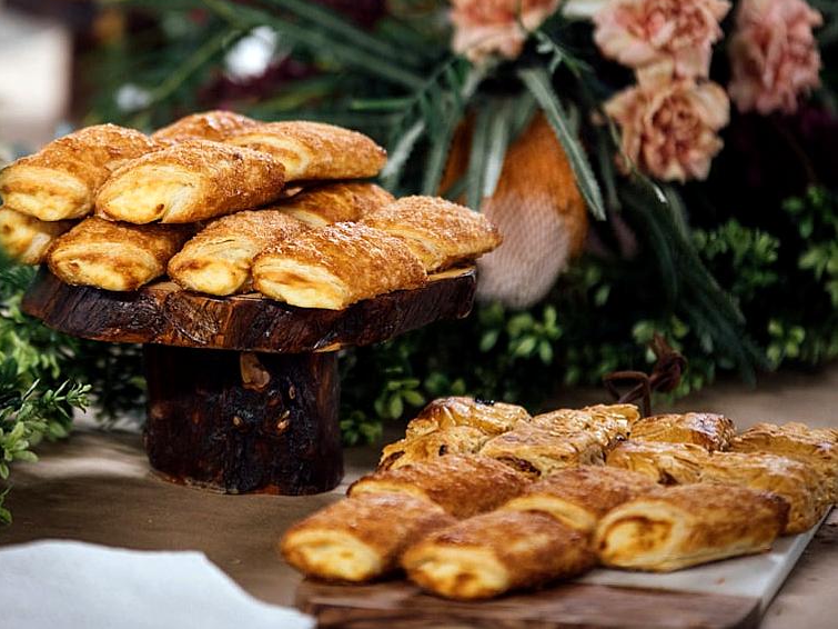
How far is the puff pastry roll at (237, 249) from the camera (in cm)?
174.4
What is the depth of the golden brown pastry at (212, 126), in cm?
189.0
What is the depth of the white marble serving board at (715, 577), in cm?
164.3
